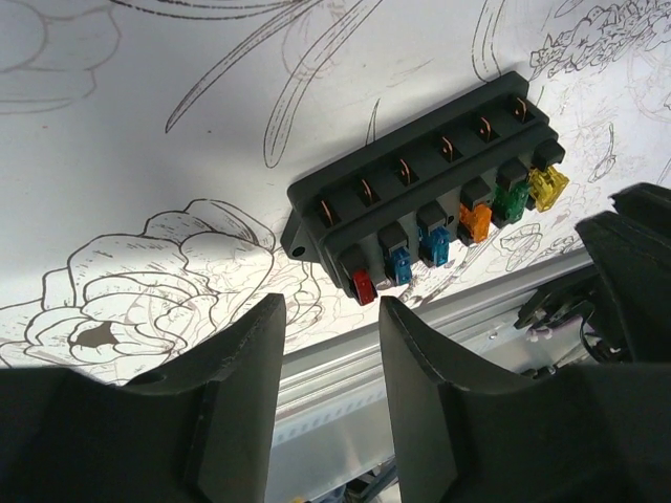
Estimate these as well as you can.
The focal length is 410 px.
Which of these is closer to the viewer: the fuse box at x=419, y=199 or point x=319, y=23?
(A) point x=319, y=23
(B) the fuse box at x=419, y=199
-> A
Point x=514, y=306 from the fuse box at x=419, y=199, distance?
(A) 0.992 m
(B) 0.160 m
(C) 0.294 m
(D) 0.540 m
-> C
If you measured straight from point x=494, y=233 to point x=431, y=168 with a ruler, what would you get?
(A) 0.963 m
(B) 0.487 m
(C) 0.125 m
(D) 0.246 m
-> C
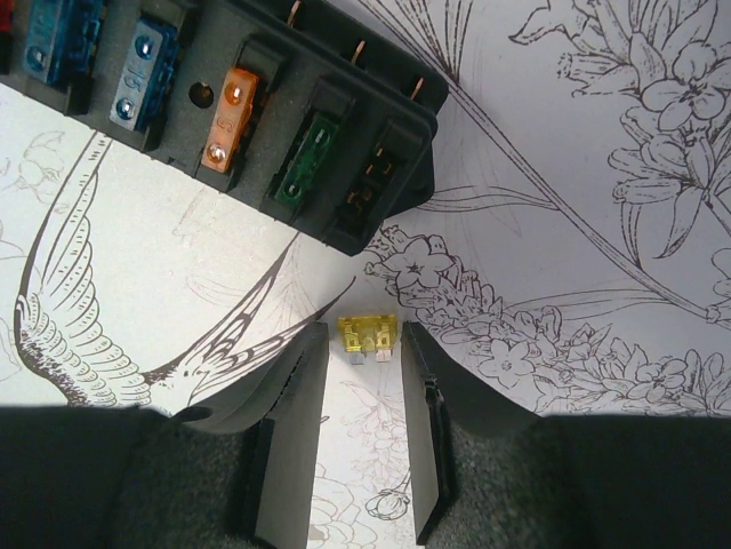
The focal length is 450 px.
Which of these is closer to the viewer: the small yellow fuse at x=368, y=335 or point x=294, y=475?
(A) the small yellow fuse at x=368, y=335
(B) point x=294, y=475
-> B
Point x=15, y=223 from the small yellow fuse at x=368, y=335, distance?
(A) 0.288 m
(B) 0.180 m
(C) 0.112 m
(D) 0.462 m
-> C
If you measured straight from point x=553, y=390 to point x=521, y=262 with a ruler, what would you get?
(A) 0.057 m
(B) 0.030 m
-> A
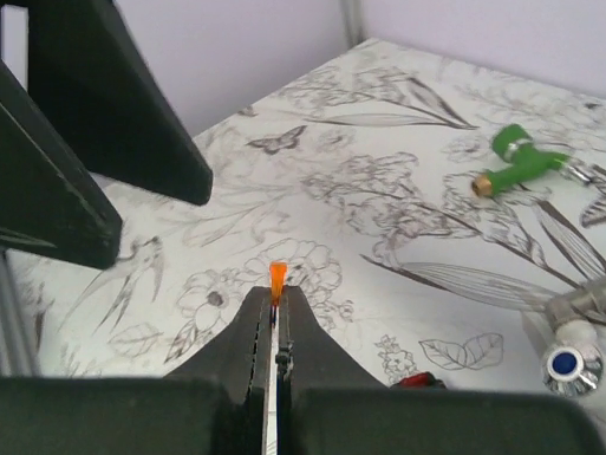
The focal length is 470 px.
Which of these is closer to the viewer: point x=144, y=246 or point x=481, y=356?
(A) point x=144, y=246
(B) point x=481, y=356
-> B
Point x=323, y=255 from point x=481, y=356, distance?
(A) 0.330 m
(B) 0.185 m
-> B
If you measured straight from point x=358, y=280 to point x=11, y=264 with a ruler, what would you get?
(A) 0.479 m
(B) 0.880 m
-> A
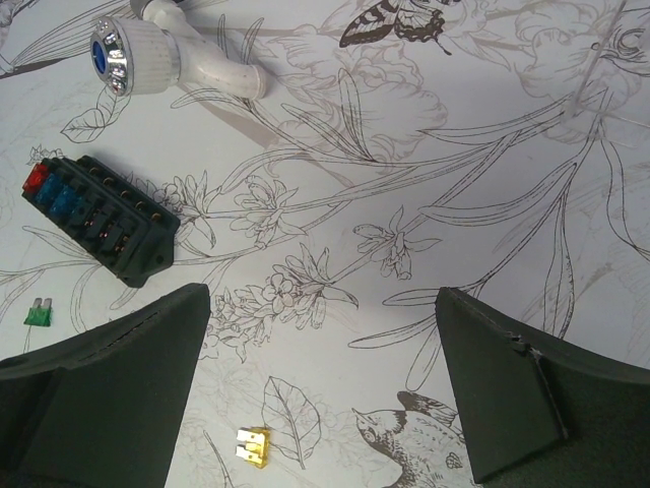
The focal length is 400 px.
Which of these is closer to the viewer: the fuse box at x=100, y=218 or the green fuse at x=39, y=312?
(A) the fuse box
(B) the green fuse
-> A
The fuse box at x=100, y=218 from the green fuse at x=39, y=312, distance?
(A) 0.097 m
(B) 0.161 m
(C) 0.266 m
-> A
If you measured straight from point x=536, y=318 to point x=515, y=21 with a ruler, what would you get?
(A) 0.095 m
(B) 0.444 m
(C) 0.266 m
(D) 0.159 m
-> D
